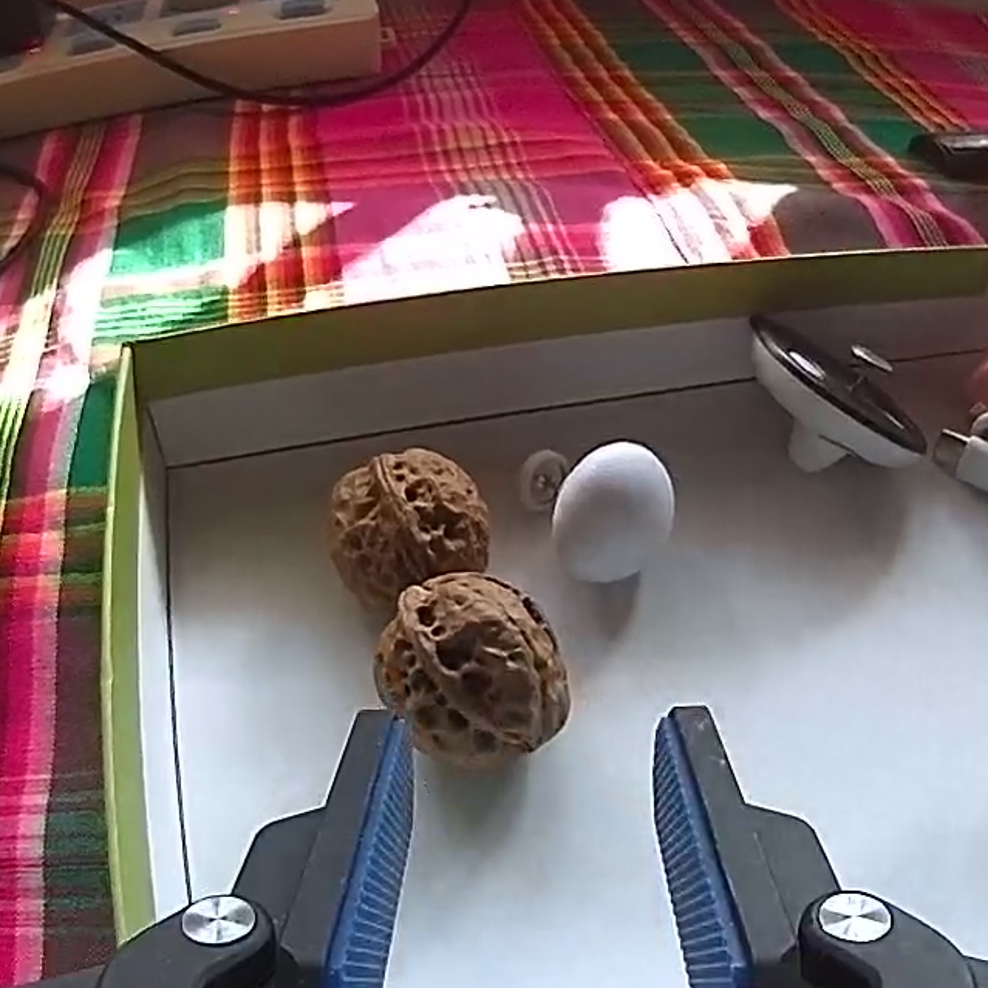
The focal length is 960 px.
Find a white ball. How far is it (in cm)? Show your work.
Location: (613, 509)
Edges: (613, 442), (613, 583)
Size in pixels = 583 − 442 = 141 px
Physical size ≈ 2.6 cm
Distance from the camera = focal length × physical size ÷ size in pixels = 960 × 2.6 ÷ 141 = 17.7 cm
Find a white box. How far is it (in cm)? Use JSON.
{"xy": [838, 681], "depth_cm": 16.9}
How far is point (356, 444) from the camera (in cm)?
20.2
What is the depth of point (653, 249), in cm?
26.3
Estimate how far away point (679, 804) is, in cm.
10.2
